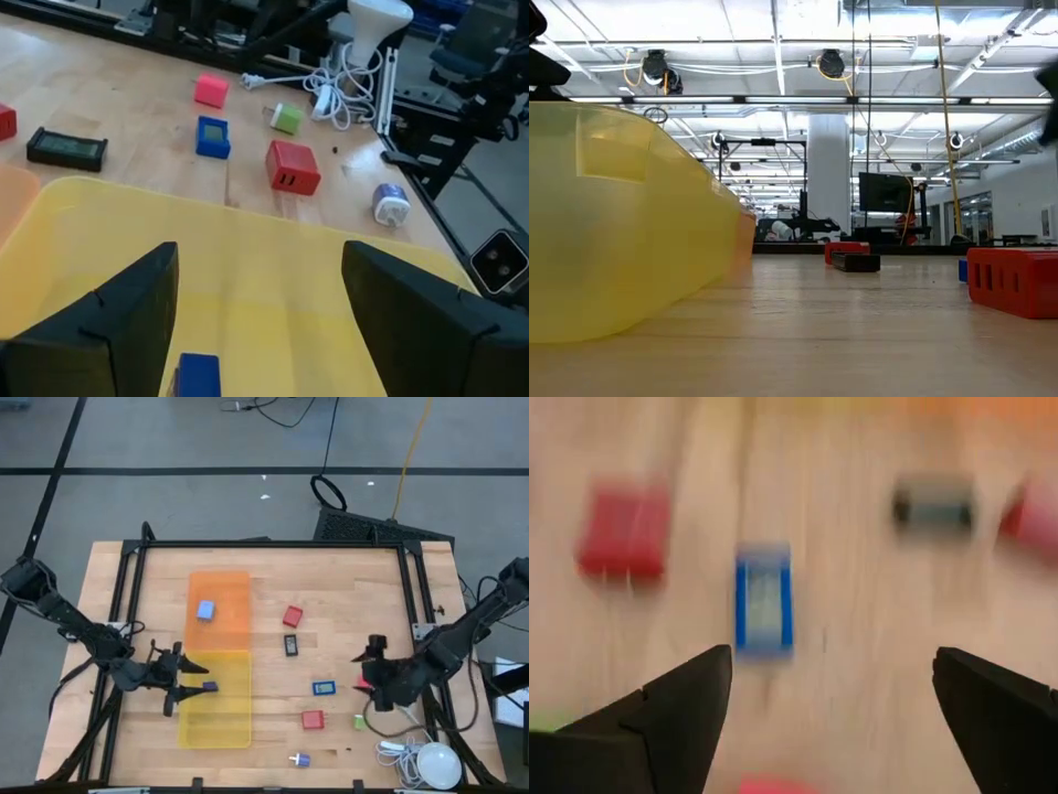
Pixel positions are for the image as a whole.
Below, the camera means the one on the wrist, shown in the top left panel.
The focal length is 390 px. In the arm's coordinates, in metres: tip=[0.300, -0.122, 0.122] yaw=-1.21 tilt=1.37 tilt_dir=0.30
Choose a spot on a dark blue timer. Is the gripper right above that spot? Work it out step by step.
Dark blue timer: at (198, 375)
Going straight down, the gripper lands at: (202, 377)
Gap right in the image: about -0.002 m
Gap up in the image: about 0.001 m
Image right, in the arm's axes = (cos(yaw), sin(yaw)) = (cos(-1.21), sin(-1.21)) = (0.353, -0.936)
Image up, in the arm's axes = (-sin(yaw), cos(yaw)) = (0.936, 0.353)
Move = gap right * image right + gap up * image up = -0.002 * (0.353, -0.936) + 0.001 * (0.936, 0.353) = (0.000, 0.002) m
Goal = tip + move = (0.300, -0.122) + (0.000, 0.002) = (0.300, -0.120) m
Distance to move = sqrt(0.000^2 + 0.002^2) = 0.002 m
Lined up (within 0.02 m)? 0.002 < 0.02, so yes
